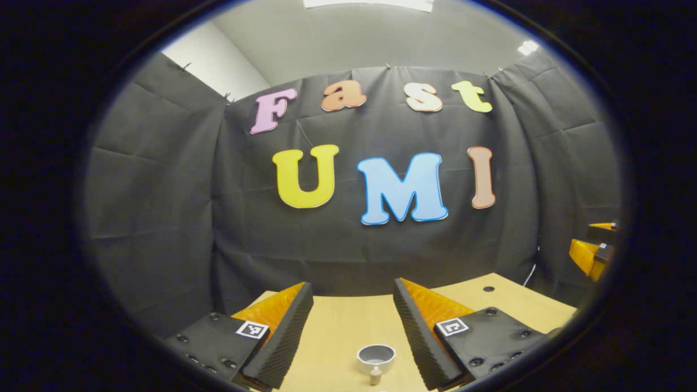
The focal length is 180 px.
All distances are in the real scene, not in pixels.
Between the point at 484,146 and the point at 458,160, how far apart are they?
242 mm

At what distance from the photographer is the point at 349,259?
2.724 ft

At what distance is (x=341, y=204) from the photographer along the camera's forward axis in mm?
885

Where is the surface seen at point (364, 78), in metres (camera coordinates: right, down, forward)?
(0.099, -0.909, 0.963)

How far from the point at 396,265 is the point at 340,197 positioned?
1.571 ft

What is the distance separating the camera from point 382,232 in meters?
0.831

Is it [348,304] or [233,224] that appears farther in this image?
[233,224]

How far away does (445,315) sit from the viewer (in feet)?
0.243

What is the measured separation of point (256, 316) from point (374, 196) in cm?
82.0

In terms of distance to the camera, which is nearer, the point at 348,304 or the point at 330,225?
the point at 348,304

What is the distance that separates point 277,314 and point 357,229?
0.774 meters

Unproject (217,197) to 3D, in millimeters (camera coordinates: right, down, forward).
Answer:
(-870, 8, 962)

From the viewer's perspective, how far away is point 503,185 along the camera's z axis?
2.387ft

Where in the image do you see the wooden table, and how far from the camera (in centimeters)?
(335, 327), 45.4 centimeters

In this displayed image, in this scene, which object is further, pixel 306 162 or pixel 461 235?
pixel 306 162

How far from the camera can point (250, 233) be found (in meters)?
0.909

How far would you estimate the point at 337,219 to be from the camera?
2.861 ft

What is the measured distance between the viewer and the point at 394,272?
2.614 feet

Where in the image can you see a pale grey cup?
(375, 355)
